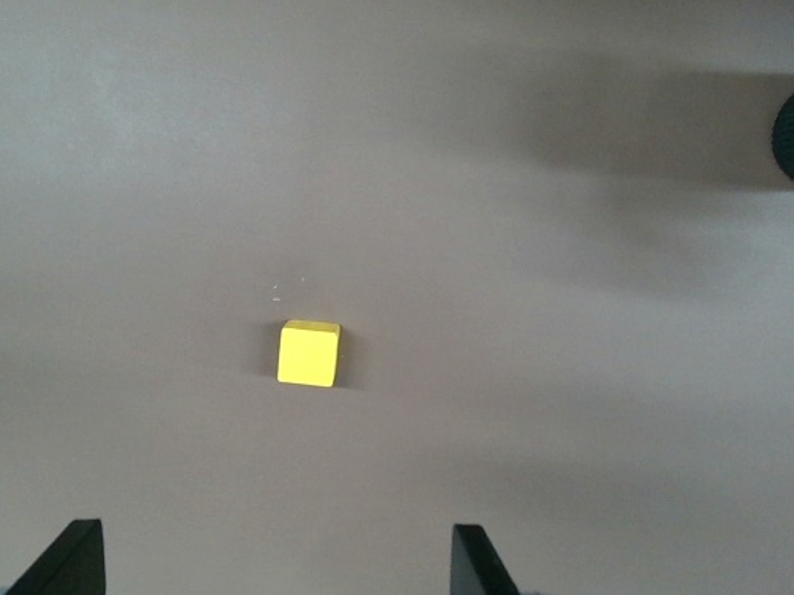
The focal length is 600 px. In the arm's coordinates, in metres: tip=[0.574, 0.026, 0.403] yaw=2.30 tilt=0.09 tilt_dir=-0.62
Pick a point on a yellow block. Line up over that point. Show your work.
Yellow block: pixel (310, 342)
Spot straight below the gripper: (345, 326)
Offset right in the picture: about -0.028 m
Offset up in the picture: about -0.006 m
Picture right, in the arm's axes = (cos(yaw), sin(yaw)) = (cos(2.30), sin(2.30)) = (-0.666, 0.746)
Picture up, in the arm's axes = (-sin(yaw), cos(yaw)) = (-0.746, -0.666)
Move = offset right * picture right + offset up * picture up = -0.028 * (-0.666, 0.746) + (-0.006) * (-0.746, -0.666) = (0.023, -0.017) m
Goal = tip + move = (0.574, 0.026) + (0.023, -0.017) = (0.597, 0.009) m
Length of the move = sqrt(0.023^2 + (-0.017)^2) = 0.029 m
Lined up before the move (within 0.02 m)? 0.029 >= 0.02, so no
